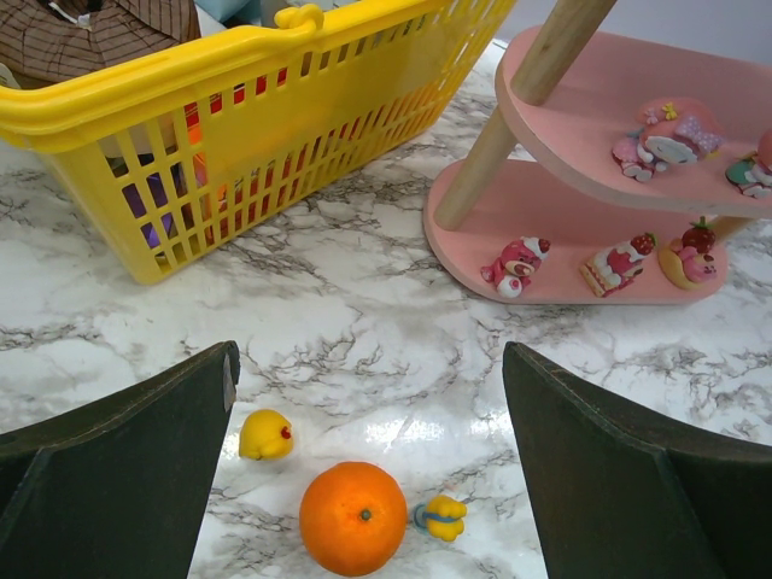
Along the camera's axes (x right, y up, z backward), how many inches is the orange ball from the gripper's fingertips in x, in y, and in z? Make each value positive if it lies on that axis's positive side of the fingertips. (-0.7, -4.8, -6.4)
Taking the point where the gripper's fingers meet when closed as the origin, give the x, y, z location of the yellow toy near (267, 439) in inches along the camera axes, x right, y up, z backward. (-3.1, -3.2, -7.1)
